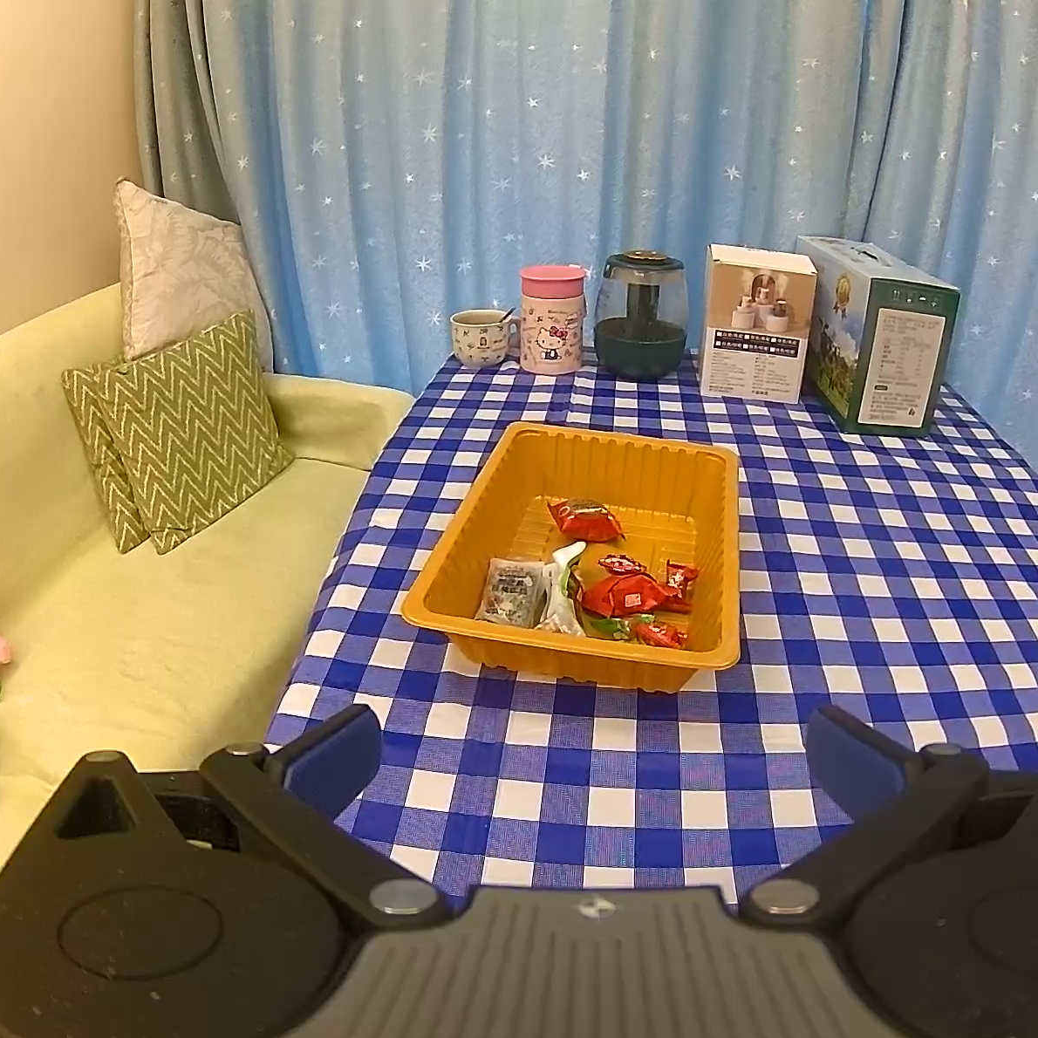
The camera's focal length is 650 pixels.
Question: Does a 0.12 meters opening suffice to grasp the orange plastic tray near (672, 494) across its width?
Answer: No

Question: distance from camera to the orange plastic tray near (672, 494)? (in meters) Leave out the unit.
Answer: 0.603

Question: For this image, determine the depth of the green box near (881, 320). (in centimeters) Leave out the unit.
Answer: 67.0

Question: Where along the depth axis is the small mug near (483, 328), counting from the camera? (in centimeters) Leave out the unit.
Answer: 84.3

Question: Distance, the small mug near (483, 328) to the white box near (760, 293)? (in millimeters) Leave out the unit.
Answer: 370

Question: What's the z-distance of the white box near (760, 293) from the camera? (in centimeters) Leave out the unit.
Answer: 74.6

